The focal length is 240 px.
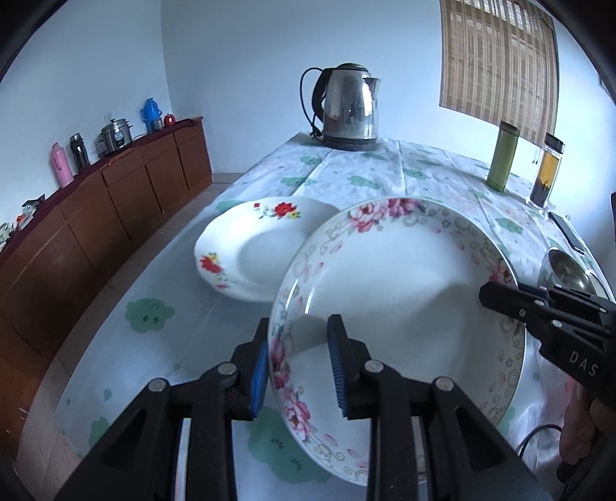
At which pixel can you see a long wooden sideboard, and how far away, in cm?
(115, 200), 129.2 cm

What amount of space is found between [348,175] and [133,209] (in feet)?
5.820

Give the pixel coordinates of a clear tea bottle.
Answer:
[546, 169]

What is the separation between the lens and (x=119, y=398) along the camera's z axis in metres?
0.138

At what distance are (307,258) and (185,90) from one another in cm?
263.2

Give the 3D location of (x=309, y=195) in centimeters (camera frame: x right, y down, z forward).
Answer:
(1.3, -11.0, 37.0)

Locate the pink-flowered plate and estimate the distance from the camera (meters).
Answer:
(385, 292), 0.139 meters

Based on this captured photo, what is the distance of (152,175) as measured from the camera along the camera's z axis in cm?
157.6

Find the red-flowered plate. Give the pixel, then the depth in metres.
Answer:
[261,251], 0.270 metres

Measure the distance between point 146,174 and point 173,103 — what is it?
104.3 centimetres

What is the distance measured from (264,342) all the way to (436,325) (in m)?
0.111

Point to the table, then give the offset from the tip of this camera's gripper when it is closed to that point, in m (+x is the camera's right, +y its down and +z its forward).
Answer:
(346, 173), offset (0.091, -0.213, 0.308)

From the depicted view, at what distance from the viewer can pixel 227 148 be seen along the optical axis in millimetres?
2079

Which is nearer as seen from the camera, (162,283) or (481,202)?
(162,283)

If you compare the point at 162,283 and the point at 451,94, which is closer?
the point at 162,283

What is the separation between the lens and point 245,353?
0.089m

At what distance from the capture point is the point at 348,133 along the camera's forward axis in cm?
54.4

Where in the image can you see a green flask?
(503, 158)

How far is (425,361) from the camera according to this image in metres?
0.121

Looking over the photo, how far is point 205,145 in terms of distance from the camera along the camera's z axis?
6.831ft

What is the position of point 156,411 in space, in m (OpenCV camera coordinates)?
(-0.044, 0.045, 0.051)

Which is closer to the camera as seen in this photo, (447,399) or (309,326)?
(447,399)

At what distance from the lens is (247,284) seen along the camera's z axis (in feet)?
0.743
